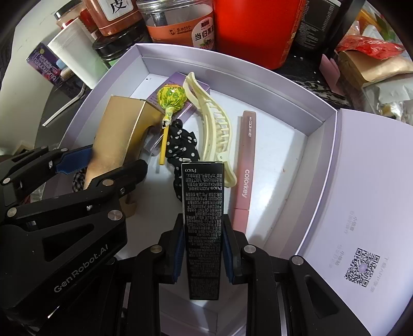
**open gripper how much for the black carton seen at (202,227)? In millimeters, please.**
About 23 millimeters

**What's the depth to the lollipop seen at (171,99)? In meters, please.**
About 0.120 meters

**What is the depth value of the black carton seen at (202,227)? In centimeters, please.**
About 9.8 centimeters

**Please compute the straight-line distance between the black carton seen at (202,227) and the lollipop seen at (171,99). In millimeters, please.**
About 102 millimeters

